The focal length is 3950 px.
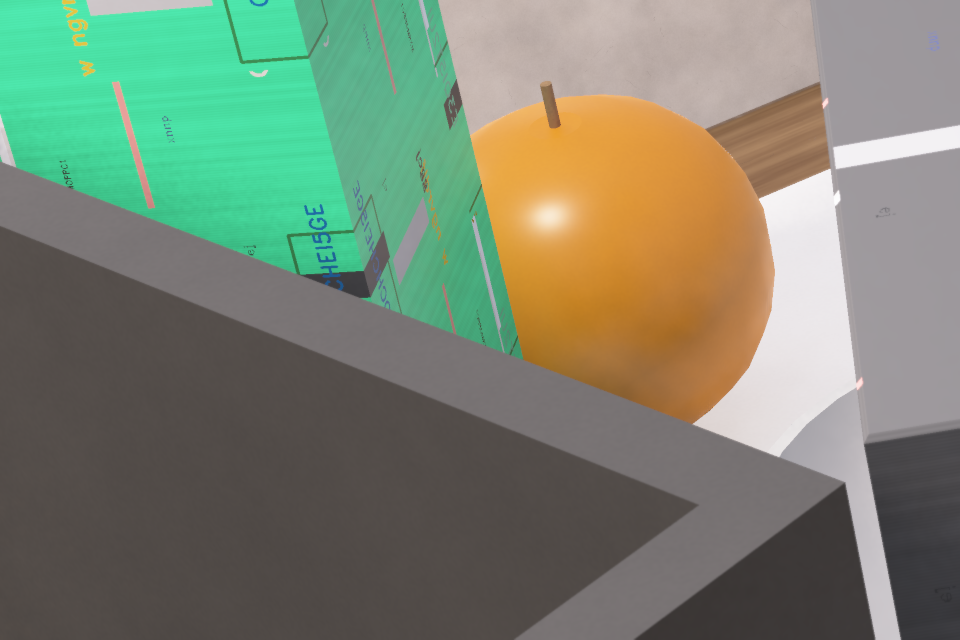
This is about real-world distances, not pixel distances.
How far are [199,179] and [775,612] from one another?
309mm

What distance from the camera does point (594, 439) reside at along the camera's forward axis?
45.4cm

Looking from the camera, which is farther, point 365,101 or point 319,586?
point 365,101

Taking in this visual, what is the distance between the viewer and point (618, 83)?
2.373 meters

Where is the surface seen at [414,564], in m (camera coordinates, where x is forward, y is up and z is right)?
(0.492, -0.030, -0.008)

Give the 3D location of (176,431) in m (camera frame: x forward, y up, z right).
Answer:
(0.522, -0.015, -0.040)

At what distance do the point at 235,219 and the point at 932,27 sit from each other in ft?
0.653

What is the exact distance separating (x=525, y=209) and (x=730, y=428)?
0.076m

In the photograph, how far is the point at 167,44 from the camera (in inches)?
27.97

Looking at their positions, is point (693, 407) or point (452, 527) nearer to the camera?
point (452, 527)

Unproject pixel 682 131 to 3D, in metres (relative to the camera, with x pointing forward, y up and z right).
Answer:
(0.842, 0.040, 0.043)

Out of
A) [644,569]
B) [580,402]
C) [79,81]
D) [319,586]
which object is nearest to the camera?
[644,569]

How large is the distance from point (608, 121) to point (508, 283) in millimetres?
44

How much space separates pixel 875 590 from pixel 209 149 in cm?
16.5

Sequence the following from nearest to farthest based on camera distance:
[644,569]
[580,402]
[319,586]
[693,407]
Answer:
1. [644,569]
2. [580,402]
3. [319,586]
4. [693,407]

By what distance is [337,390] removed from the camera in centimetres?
48.5

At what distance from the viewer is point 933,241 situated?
1.679 feet

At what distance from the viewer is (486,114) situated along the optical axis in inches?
92.22

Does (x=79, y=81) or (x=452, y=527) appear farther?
(x=79, y=81)

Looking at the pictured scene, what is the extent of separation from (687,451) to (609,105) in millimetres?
404

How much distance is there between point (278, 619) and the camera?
0.527m

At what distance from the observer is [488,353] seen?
47.5 cm

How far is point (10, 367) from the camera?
1.804 ft
